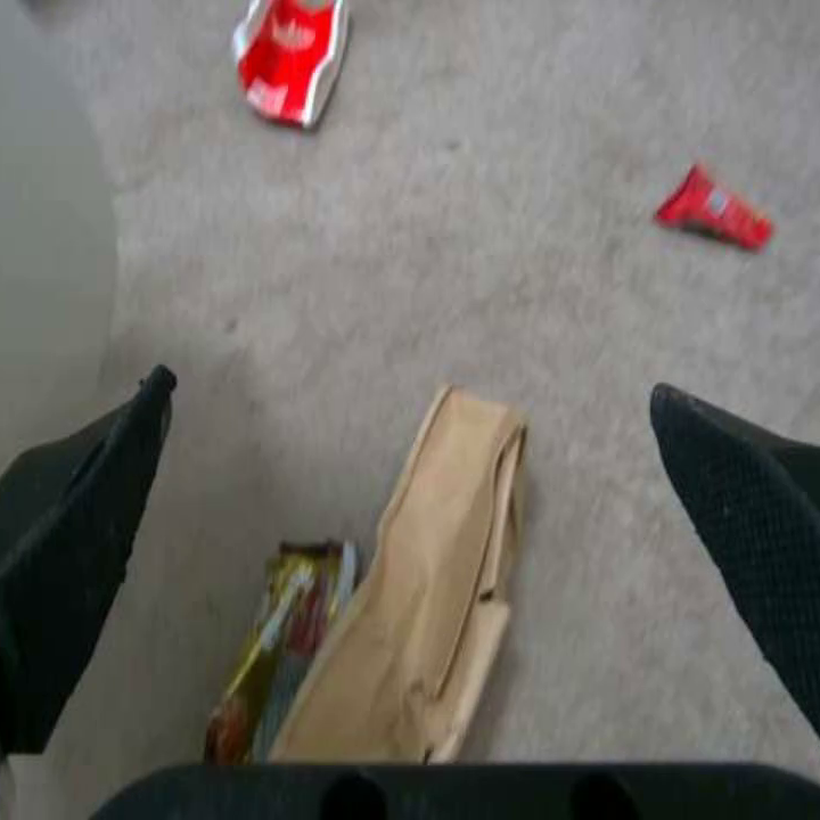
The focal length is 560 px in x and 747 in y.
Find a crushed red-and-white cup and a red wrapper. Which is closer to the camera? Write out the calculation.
Crushed red-and-white cup: pixel (290, 56), depth ~ 48.5 cm
Red wrapper: pixel (713, 210), depth ~ 37.9 cm
Compare the depths: 37.9 < 48.5
Closer to the camera: red wrapper
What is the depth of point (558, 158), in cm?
42.6
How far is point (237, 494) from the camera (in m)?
0.34
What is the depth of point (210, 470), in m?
0.34
